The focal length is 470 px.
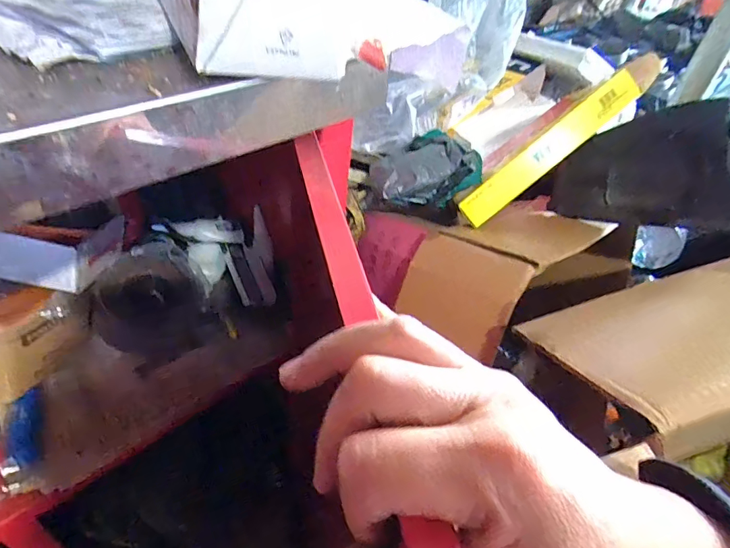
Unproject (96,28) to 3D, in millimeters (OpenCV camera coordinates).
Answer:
(-141, -129, 246)

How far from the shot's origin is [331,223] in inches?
10.49

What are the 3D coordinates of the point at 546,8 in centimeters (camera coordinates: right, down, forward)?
(59.3, -87.0, 153.2)

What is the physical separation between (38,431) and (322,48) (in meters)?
0.408

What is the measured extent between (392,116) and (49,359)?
531 mm

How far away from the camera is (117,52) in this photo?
24.6cm

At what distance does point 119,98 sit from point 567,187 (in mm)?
604

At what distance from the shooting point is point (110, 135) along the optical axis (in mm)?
219

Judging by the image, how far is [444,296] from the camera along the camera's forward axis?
551mm

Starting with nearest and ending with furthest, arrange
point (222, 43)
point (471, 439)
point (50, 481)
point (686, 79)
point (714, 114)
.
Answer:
1. point (471, 439)
2. point (222, 43)
3. point (50, 481)
4. point (714, 114)
5. point (686, 79)

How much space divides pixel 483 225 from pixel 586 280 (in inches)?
8.09

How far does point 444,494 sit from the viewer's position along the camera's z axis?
0.146m

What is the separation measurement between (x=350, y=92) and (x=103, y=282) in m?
0.303

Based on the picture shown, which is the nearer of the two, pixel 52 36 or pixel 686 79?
pixel 52 36

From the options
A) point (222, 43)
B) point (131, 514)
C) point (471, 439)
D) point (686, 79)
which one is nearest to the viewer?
point (471, 439)

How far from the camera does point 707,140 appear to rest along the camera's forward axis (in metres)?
0.507

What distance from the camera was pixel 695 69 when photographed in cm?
83.8

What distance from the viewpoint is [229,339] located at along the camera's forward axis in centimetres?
51.3

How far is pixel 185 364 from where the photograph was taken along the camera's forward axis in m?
0.483

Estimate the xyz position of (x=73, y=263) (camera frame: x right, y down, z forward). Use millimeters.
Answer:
(-251, -9, 403)

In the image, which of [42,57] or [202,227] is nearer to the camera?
[42,57]

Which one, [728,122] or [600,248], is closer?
[728,122]
